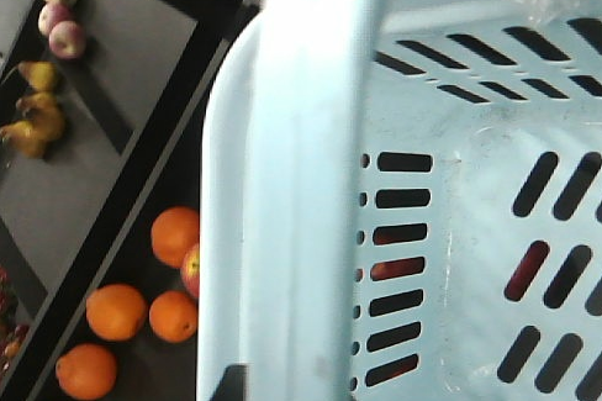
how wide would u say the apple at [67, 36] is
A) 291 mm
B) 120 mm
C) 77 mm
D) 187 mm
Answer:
C
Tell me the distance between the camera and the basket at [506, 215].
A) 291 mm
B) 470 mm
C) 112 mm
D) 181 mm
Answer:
A
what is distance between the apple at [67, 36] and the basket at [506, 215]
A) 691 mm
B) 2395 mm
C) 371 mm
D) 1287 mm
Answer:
D
